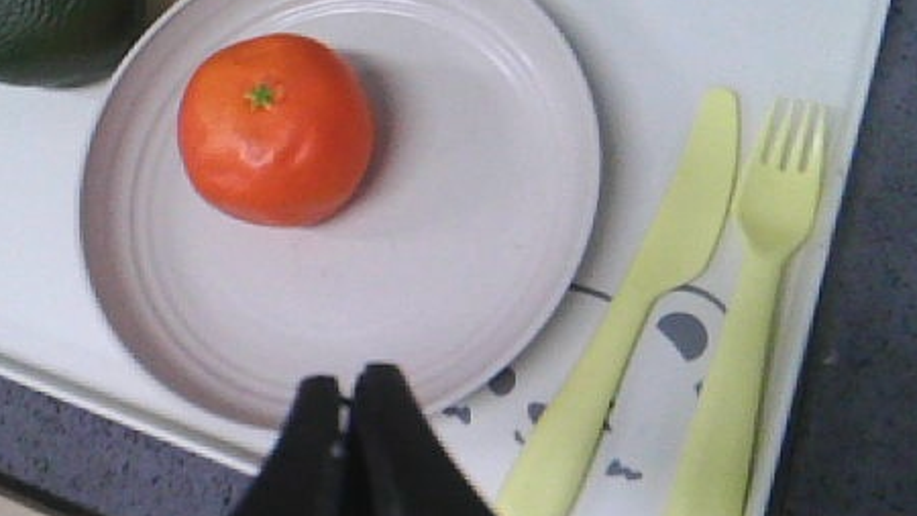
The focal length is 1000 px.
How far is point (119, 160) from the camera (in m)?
0.395
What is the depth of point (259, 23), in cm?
41.4
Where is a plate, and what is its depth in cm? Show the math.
Position in the image: (453, 255)
Endpoints: (80, 201), (597, 155)
Apparent size = √((597 - 80)² + (201 - 155)²) = 519 px
True size ≈ 19.4 cm
Distance from the camera = focal length · true size / apparent size = 1000 · 19.4 / 519 = 37.4 cm
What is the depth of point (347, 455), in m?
0.093
